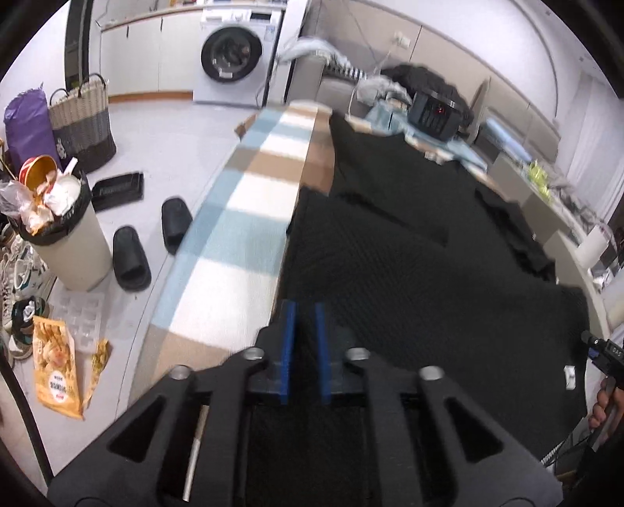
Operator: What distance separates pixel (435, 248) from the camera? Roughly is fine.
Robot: 21 centimetres.
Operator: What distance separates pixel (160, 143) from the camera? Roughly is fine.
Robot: 127 centimetres.
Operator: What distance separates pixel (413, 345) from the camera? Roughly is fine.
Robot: 15 centimetres.
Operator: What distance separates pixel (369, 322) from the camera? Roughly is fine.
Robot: 15 centimetres.
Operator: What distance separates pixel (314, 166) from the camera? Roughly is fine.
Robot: 33 centimetres.
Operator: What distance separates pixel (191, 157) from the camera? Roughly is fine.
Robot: 122 centimetres.
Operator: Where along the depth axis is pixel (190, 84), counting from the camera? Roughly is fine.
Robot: 169 centimetres.
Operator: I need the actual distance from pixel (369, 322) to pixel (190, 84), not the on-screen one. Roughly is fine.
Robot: 248 centimetres.
